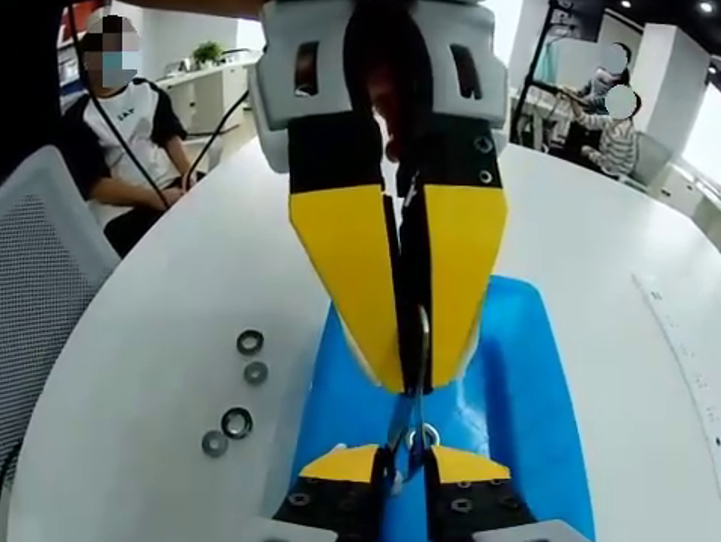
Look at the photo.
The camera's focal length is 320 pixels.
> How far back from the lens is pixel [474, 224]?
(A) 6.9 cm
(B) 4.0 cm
(A) 6.9 cm
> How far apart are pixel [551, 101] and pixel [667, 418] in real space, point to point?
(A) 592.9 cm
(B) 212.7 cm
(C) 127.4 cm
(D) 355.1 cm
(B) 212.7 cm
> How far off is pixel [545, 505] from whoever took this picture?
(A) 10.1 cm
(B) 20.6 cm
(A) 10.1 cm
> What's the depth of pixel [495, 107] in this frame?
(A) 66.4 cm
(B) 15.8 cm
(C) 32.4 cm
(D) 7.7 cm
(D) 7.7 cm
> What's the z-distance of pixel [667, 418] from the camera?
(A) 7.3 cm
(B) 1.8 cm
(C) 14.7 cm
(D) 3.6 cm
(C) 14.7 cm
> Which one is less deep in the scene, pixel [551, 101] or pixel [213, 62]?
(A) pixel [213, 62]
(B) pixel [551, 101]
(B) pixel [551, 101]
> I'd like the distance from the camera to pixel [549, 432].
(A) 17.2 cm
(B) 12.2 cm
(B) 12.2 cm
